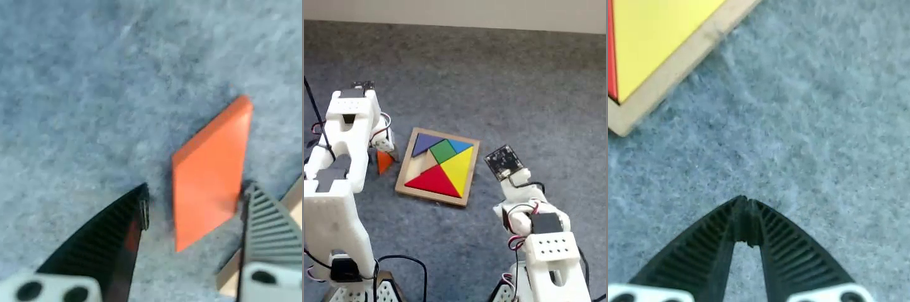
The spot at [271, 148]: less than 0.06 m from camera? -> no
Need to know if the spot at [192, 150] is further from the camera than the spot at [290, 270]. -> yes
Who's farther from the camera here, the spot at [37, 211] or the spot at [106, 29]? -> the spot at [37, 211]
